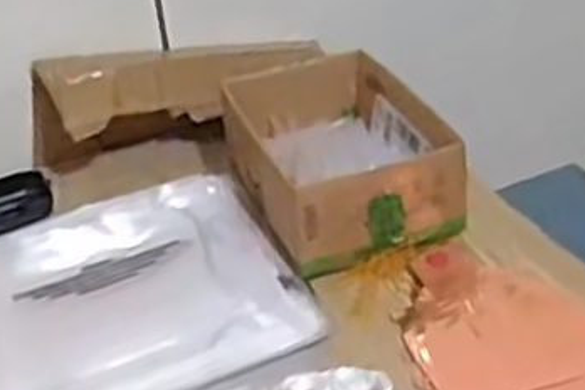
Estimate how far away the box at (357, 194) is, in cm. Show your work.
Edges: (243, 188), (459, 135)
Physical size ≈ 16.5 cm
Size in pixels = √((459 − 243)² + (188 − 135)²) = 222 px
Focal length ≈ 1060 px
Depth = focal length × physical size ÷ size in pixels = 1060 × 16.5 ÷ 222 = 78.8 cm
